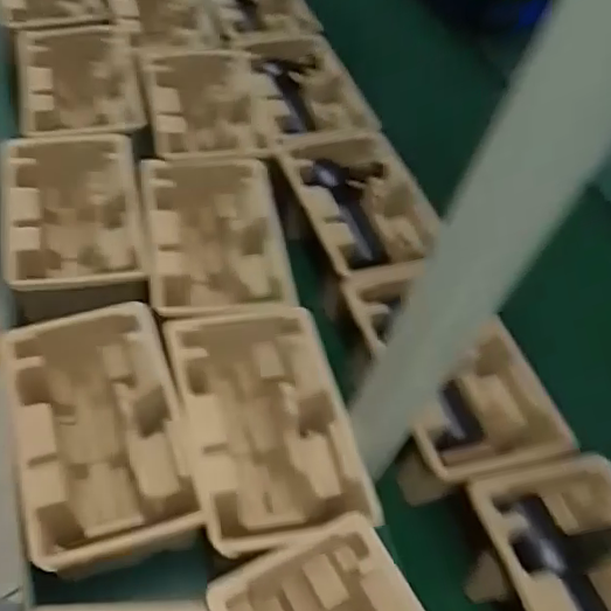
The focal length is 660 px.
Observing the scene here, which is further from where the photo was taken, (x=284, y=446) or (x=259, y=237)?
(x=259, y=237)

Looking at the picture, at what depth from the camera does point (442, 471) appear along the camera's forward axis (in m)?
0.601

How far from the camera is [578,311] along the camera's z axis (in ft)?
2.794

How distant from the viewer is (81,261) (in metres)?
0.772

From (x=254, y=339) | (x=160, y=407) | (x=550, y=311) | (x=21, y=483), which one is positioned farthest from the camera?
(x=550, y=311)

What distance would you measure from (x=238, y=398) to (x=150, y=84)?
440 millimetres

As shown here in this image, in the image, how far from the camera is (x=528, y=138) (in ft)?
1.133

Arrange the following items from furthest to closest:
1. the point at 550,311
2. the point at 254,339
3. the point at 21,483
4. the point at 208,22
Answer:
the point at 208,22 > the point at 550,311 > the point at 254,339 > the point at 21,483

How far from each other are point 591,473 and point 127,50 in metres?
0.739

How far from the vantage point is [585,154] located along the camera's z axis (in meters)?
0.345

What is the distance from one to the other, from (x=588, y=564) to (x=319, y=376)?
27.8 cm

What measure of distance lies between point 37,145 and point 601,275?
2.220 ft

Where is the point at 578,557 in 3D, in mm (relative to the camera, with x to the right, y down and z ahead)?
(232, 219, 615)

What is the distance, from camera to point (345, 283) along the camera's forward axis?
700 mm

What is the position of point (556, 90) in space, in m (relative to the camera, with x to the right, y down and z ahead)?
(0.112, -0.098, 0.322)

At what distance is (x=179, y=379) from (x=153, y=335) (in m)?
0.047

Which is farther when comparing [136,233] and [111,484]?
[136,233]

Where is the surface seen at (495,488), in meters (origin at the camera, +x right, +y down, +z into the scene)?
(0.163, 0.161, 0.612)

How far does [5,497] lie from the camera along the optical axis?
130.3 centimetres

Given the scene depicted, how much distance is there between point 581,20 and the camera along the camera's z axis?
0.297 m

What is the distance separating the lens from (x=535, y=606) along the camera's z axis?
549mm

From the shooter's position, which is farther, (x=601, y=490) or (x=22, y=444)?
(x=601, y=490)

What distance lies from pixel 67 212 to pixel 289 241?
0.954ft
